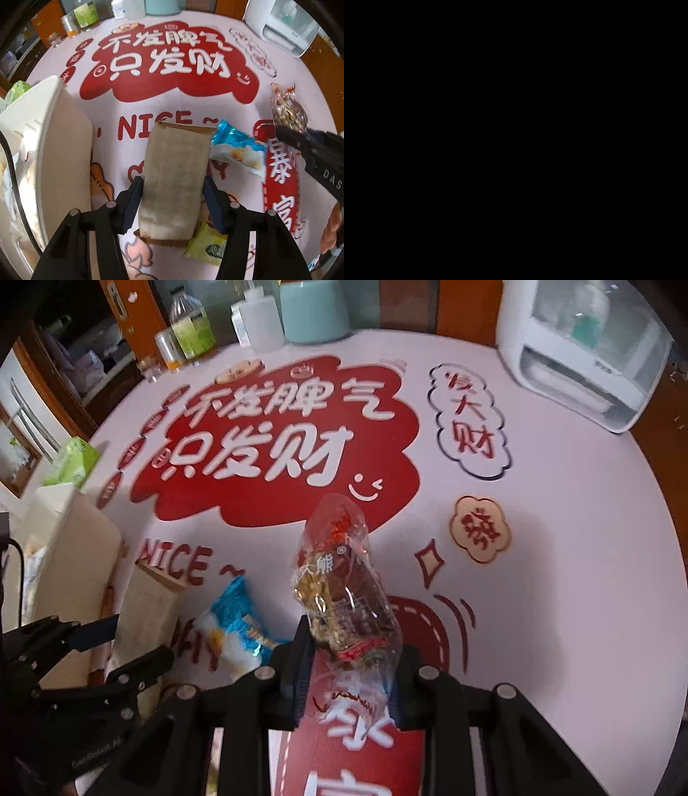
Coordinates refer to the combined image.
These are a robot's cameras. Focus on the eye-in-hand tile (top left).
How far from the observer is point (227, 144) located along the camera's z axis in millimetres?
134

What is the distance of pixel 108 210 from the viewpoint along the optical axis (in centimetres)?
6.7

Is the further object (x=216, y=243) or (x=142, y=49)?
(x=142, y=49)

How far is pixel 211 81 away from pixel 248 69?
0.101 meters

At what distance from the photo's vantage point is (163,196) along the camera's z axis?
4.27 inches

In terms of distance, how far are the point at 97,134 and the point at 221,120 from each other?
0.156 m

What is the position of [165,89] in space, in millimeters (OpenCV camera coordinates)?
(-7, -77, 169)

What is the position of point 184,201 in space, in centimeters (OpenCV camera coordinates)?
(1.1, 4.9, 10.9)

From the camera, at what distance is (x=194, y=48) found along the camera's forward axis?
0.201 m

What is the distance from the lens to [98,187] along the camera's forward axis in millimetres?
133

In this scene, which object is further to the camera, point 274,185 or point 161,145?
point 274,185

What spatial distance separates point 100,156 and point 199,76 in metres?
0.178

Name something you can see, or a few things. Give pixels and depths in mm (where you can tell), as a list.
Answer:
- long tan paper-wrapped snack pack (174, 183): 110 mm
- small yellow-green sachet (206, 246): 96 mm
- round counter (301, 91)
- cream plastic storage bin (64, 150): 85 mm
- blue-and-white foil snack packet (239, 150): 127 mm

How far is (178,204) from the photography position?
0.356ft

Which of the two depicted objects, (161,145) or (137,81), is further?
(137,81)

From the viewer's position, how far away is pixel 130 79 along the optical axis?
175mm

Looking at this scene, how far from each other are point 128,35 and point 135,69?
144 mm

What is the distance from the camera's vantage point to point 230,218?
6.3cm
